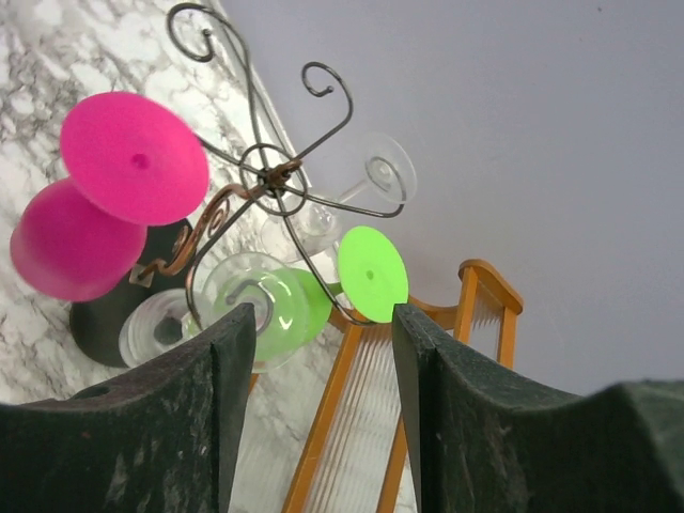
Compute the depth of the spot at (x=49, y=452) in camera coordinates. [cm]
Maybe 5 cm.

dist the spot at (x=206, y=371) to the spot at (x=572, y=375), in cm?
About 65 cm.

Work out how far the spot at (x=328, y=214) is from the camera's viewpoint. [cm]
I'd say 43 cm.

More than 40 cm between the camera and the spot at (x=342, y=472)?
Yes.

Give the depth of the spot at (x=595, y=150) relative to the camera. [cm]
49 cm, roughly.

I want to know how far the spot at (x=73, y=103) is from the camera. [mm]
Close to 539 mm.

